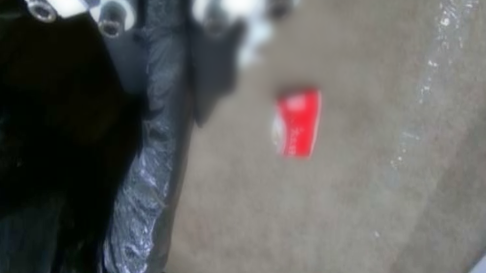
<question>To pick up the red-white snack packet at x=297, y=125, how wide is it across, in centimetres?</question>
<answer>The red-white snack packet at x=297, y=125 measures 9.5 cm across.</answer>
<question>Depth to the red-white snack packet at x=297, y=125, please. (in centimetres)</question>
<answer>The red-white snack packet at x=297, y=125 appears at a camera distance of 68.2 cm.</answer>
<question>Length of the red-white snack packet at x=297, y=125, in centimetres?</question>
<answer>The longest side of the red-white snack packet at x=297, y=125 is approximately 14.4 cm.</answer>
